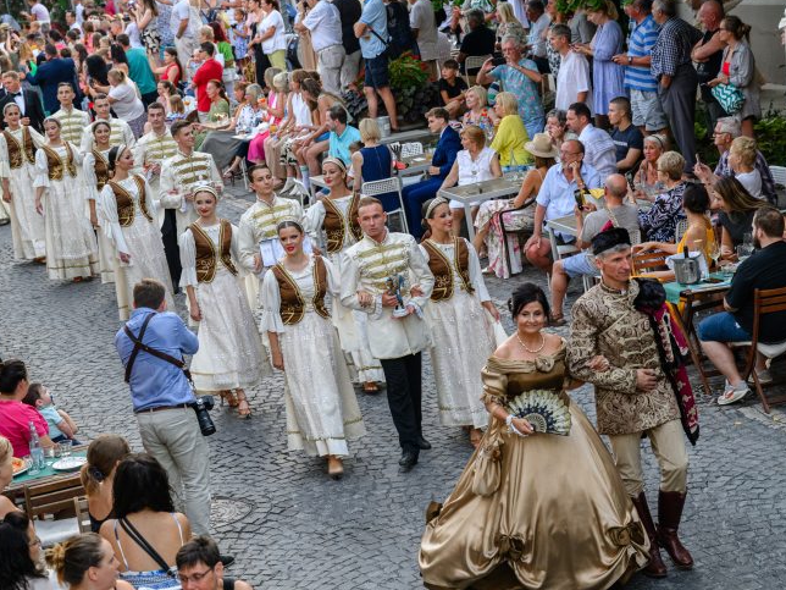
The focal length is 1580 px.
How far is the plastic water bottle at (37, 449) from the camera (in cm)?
964.1
